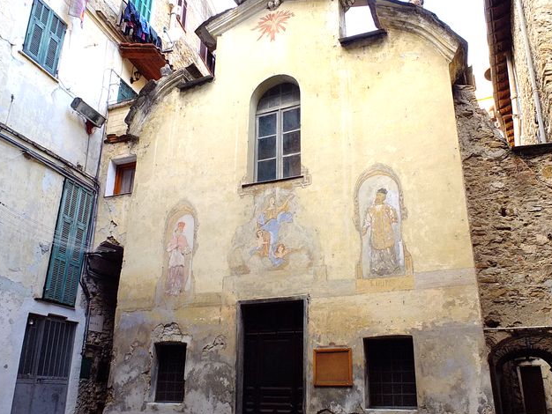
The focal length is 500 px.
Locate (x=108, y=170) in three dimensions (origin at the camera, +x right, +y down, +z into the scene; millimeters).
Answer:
(-3858, -834, 11477)

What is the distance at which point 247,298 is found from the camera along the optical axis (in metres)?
8.01

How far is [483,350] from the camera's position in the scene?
633 cm

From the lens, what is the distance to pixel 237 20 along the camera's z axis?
10.3 metres

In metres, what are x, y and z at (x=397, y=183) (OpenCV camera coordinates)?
(1.86, -0.35, 7.63)

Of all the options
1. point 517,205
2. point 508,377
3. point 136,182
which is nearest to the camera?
point 517,205

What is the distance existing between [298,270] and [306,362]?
1408 mm

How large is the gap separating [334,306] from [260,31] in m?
5.69

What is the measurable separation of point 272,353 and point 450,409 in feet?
9.11

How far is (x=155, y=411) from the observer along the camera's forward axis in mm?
8036

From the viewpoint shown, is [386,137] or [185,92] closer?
[386,137]

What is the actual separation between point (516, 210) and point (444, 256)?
4.11 ft

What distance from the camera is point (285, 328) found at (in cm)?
787

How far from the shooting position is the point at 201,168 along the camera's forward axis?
30.9 ft

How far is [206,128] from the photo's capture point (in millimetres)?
9716

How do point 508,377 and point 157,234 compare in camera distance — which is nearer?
point 157,234

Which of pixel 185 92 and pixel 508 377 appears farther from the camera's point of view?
pixel 508 377

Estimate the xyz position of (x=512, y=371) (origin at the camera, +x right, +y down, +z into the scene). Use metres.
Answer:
(8.62, 5.99, 17.81)

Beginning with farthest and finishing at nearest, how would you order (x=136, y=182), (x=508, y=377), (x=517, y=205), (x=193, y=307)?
1. (x=508, y=377)
2. (x=136, y=182)
3. (x=193, y=307)
4. (x=517, y=205)

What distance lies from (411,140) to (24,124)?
7.35 metres

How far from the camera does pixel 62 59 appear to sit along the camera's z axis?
36.2ft

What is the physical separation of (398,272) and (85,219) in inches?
278

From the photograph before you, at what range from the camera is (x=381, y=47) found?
8.59 m
